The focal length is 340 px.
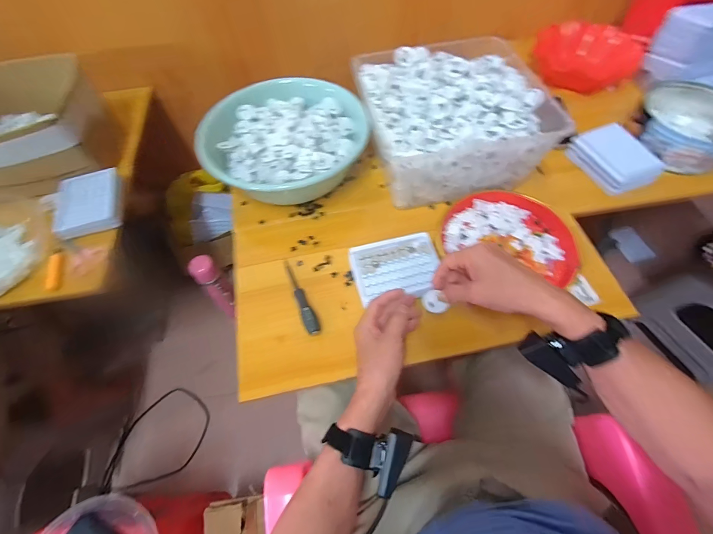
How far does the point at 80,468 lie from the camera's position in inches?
27.45

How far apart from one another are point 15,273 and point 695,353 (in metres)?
1.39

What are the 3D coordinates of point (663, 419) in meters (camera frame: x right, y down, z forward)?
(0.295, 0.147, 0.323)

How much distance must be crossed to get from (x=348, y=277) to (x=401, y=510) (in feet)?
1.05

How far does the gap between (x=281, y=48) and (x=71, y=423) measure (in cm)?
101.1

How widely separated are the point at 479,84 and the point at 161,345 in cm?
99.2

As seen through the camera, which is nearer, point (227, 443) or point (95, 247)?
point (95, 247)

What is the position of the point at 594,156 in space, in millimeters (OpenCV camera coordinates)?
(433, -202, 610)

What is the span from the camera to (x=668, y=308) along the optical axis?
82.5 cm

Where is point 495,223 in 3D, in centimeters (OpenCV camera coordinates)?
(23.9, -7.6, 58.0)

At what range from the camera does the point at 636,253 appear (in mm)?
1045

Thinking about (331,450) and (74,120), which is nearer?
(331,450)

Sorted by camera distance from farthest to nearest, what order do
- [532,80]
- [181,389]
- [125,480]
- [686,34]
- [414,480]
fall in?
1. [181,389]
2. [125,480]
3. [686,34]
4. [532,80]
5. [414,480]

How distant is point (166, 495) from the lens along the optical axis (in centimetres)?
72.3

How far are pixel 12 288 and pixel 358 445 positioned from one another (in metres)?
0.62

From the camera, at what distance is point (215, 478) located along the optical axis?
783 mm

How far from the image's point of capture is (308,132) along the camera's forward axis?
599 millimetres

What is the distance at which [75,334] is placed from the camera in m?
0.83

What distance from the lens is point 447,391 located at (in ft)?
2.49

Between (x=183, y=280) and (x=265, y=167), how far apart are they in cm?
62.6

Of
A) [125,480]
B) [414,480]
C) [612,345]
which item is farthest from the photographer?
[125,480]

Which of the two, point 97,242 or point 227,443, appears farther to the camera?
point 227,443

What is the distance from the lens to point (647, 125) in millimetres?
616
